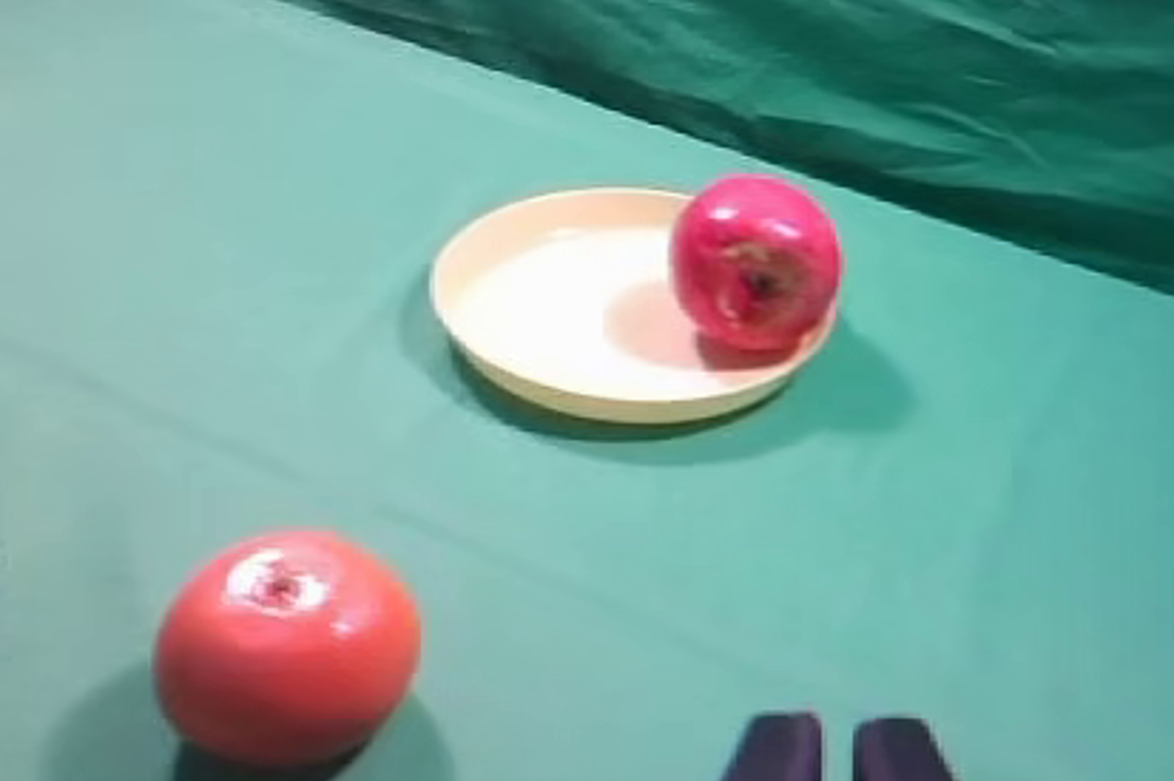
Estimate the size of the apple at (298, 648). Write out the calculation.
Actual size ~ 7.3 cm
Edges: (154, 648), (419, 648)
Size in pixels = 419 - 154 = 265 px
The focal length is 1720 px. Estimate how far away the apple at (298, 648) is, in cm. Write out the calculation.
Distance from the camera = focal length * actual size / size in pixels = 1720 * 7.3 / 265 = 47.4 cm
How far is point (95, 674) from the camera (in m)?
0.54
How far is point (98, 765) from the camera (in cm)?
50.9
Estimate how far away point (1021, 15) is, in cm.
85.5
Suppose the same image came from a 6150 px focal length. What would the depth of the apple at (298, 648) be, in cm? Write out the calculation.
Distance from the camera = focal length * actual size / size in pixels = 6150 * 7.3 / 265 = 169.4 cm
